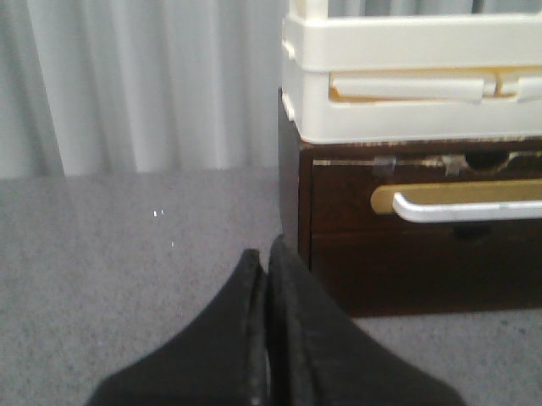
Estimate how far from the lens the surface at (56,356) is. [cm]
43

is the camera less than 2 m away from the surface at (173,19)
yes

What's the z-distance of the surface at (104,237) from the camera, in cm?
62

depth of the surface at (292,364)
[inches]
3

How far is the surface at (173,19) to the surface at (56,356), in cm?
55

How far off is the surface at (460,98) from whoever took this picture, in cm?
36

